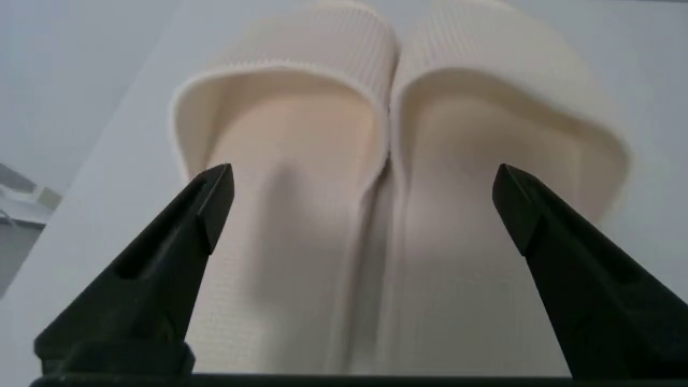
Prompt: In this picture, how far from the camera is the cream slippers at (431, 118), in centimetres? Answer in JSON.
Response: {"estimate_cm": 18.0}

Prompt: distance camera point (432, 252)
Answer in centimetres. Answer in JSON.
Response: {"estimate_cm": 15.2}

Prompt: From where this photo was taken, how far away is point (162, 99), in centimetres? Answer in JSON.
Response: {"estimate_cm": 22.3}

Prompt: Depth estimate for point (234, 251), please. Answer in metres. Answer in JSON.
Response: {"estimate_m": 0.153}

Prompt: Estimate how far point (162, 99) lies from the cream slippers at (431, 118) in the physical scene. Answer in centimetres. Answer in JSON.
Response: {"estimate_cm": 16.6}

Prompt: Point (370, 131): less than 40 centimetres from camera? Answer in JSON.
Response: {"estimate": true}

